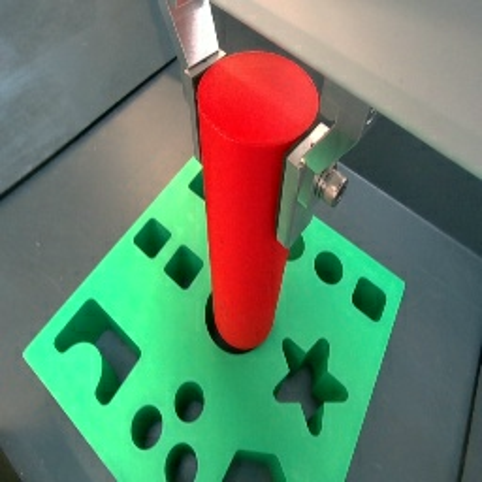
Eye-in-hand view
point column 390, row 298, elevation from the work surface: 0.05 m
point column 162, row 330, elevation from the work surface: 0.05 m
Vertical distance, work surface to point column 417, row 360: 0.00 m
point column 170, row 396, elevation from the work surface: 0.05 m
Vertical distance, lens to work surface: 0.27 m
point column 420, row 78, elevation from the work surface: 0.24 m
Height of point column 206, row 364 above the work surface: 0.05 m
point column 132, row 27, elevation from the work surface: 0.04 m
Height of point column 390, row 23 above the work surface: 0.25 m
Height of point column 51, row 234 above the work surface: 0.00 m
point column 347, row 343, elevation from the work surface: 0.05 m
